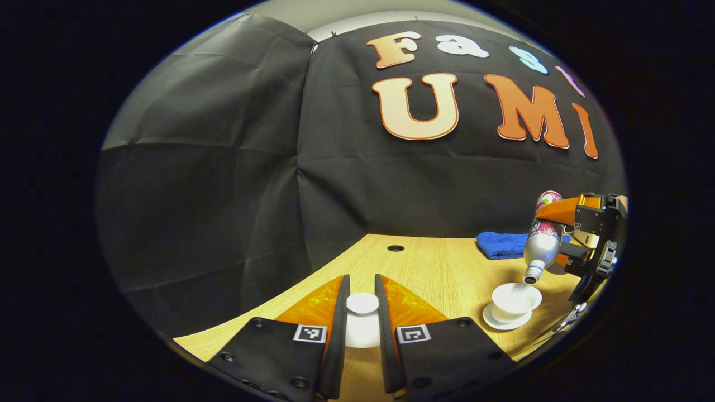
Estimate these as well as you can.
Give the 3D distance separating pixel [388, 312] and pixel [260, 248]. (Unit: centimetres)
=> About 52.4 centimetres
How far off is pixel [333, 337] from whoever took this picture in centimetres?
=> About 6.0 centimetres
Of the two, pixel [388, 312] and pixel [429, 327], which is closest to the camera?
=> Pixel [429, 327]
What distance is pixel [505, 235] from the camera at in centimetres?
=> About 45.4 centimetres
